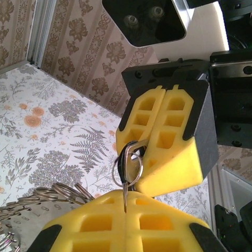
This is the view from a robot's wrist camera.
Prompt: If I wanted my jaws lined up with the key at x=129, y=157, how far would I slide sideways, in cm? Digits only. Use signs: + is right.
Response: 0.2

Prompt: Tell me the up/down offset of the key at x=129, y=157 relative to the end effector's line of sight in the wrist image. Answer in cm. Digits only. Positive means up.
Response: 1.2

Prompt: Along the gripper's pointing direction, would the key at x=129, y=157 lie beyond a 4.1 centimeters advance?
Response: no

